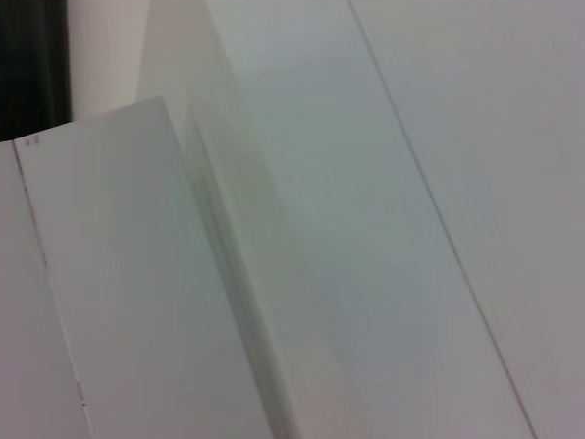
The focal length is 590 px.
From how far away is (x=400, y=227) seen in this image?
640mm

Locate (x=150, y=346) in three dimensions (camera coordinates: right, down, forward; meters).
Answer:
(-0.290, 0.259, 1.220)

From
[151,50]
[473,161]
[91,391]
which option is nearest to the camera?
[473,161]

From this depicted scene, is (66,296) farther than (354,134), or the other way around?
(66,296)

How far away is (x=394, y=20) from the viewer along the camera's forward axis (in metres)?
0.561

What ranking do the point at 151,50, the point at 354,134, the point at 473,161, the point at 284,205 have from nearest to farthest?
1. the point at 473,161
2. the point at 354,134
3. the point at 284,205
4. the point at 151,50

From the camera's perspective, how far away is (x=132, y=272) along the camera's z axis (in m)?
1.253

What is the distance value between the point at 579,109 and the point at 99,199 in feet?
3.515

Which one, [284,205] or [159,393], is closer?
[284,205]

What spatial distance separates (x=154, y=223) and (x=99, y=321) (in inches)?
9.11

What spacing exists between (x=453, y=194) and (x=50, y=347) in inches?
37.27

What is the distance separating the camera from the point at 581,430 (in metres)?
0.467

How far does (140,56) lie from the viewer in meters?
1.628

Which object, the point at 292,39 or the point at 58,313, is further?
the point at 58,313

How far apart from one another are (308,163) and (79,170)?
26.64 inches

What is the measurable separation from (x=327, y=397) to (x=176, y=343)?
1.385 ft

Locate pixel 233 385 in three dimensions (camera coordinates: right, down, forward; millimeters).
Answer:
(-122, 343, 1228)

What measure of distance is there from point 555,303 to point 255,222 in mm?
668

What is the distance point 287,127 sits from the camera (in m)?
0.861

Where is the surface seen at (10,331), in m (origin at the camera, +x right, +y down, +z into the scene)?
(-0.554, 0.220, 1.180)

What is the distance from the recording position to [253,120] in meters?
0.972

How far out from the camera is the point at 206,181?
1.300 m

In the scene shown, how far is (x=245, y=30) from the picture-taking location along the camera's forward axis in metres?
0.926
